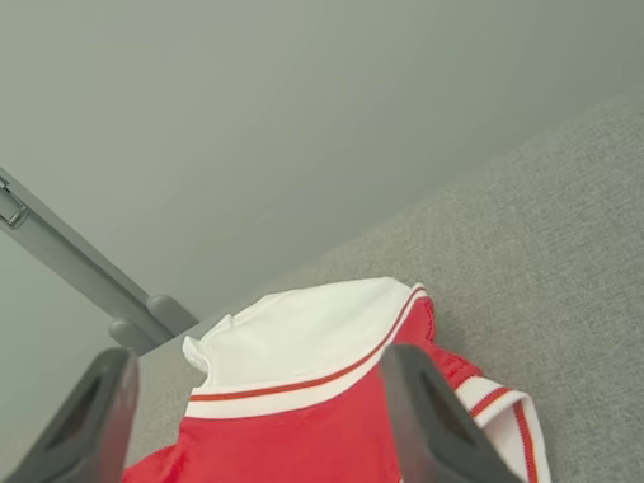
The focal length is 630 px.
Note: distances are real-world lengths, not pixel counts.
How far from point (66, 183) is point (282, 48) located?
280 millimetres

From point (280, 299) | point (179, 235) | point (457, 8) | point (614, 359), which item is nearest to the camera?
point (614, 359)

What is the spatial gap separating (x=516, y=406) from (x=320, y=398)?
9.4 centimetres

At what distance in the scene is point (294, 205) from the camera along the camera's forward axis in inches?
27.66

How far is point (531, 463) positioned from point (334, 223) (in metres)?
0.512

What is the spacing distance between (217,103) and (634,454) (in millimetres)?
504

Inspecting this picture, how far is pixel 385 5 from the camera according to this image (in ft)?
1.877

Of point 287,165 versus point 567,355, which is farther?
point 287,165

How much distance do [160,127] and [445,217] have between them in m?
0.379

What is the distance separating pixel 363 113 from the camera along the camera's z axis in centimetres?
63.5

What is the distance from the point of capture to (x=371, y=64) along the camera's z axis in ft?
1.986

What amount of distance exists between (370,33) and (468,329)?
375 mm

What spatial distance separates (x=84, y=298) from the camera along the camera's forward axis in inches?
30.63

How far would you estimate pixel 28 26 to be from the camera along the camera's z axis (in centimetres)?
57.0

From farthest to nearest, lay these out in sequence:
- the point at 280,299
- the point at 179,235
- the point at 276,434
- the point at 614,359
the point at 179,235, the point at 280,299, the point at 276,434, the point at 614,359

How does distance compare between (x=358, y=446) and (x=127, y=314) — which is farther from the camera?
(x=127, y=314)

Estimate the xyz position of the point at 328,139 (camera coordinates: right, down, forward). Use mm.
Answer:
(5, -101, 652)

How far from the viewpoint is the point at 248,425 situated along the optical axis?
0.300m

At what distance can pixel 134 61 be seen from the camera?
1.954ft

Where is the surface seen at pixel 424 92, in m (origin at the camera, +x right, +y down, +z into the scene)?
(0.094, -0.138, 0.623)

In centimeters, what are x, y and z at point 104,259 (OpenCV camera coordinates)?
(-26.6, 2.1, 75.0)

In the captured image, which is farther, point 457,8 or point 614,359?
point 457,8

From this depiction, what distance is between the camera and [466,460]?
82 mm
